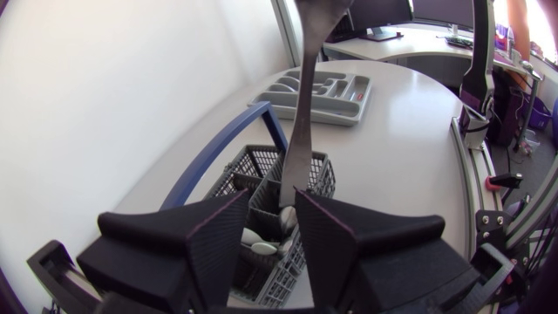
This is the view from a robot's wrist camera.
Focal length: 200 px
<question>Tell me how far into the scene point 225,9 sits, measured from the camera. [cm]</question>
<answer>83 cm</answer>
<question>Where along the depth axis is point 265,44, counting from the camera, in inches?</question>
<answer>45 in</answer>
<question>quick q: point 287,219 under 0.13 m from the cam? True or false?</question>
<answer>false</answer>
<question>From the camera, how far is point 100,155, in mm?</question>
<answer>462 mm</answer>
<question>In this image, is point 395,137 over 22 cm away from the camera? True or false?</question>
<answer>true</answer>
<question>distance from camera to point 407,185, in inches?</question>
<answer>12 in</answer>
